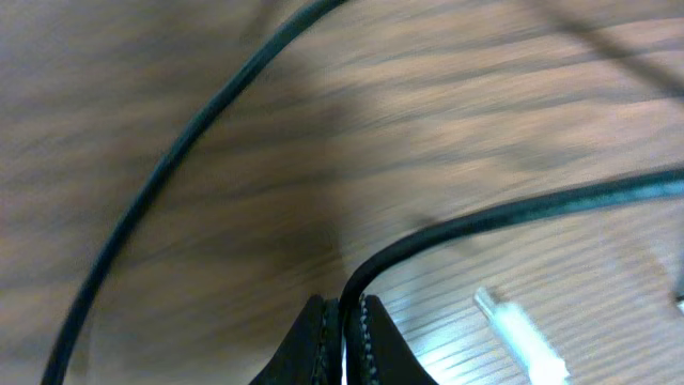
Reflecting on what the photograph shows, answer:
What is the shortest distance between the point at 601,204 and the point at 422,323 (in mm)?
78

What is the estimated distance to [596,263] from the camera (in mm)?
124

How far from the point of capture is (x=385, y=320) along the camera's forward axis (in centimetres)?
7.7

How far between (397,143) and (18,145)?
0.361 ft

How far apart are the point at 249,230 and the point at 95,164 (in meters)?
0.05

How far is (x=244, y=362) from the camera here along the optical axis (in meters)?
0.10

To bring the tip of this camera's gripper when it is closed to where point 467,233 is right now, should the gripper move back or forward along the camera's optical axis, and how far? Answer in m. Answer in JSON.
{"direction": "forward", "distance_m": 0.021}

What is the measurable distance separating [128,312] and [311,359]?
6.8 centimetres

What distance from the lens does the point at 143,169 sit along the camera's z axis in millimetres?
101

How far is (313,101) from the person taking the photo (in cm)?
11.0

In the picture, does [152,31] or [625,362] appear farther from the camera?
[625,362]

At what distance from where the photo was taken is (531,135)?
0.12 metres

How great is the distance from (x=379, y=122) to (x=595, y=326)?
0.11 m

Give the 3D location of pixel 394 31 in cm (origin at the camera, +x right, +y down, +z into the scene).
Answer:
(1.7, -5.3, 11.4)

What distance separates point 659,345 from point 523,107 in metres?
0.10

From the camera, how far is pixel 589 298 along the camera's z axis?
0.403ft

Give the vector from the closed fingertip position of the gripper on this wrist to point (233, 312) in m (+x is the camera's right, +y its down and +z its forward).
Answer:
(-0.033, 0.002, 0.009)

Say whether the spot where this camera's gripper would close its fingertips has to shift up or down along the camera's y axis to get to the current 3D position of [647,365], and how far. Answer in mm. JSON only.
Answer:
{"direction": "down", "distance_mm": 29}

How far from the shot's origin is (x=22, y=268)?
9.6cm

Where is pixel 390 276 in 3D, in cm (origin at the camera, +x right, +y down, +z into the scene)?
(1.5, 2.7, 11.2)

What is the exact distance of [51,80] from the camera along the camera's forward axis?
0.323 feet

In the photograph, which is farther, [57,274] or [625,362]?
[625,362]

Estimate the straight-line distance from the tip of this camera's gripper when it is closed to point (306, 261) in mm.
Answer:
21

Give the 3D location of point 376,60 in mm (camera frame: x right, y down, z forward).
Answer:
(10, -43, 113)
